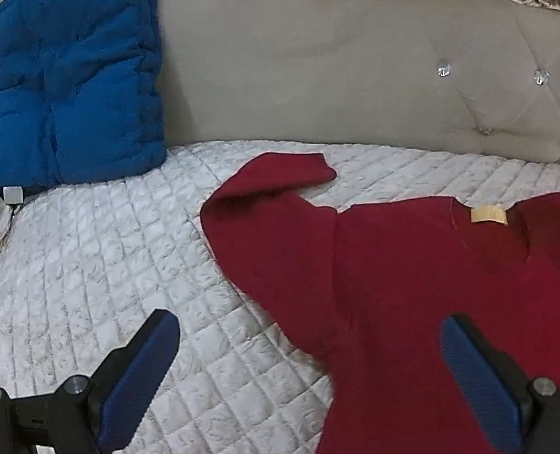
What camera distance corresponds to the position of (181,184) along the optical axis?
1.505 feet

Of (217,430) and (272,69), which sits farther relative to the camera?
(272,69)

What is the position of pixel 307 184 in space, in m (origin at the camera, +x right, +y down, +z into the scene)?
(0.033, -0.051, 0.405)

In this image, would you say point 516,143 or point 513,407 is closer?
point 513,407

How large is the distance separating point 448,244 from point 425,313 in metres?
0.089

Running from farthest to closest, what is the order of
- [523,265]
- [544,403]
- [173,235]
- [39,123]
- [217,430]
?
[39,123], [173,235], [523,265], [217,430], [544,403]

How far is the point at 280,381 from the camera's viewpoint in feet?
0.820

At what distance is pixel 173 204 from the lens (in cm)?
43.0

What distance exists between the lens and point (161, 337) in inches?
4.07

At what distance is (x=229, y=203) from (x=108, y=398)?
1.034 feet

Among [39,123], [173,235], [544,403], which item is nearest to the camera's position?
[544,403]

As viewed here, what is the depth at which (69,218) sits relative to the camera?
0.443 m

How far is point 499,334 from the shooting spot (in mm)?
221

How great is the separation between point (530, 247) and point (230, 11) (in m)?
0.507

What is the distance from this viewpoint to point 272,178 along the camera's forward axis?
397 mm

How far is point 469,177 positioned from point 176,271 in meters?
0.386

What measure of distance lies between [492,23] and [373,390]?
0.472m

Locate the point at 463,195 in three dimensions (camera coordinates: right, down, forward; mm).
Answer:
(228, -39, 375)

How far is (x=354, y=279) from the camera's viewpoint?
27.6 cm

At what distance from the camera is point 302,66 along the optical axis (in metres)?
0.455

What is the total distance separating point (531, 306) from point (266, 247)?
10.06 inches

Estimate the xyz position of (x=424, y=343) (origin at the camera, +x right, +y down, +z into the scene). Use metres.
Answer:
(0.111, 0.092, 0.235)

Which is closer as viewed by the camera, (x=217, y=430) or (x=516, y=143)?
(x=217, y=430)
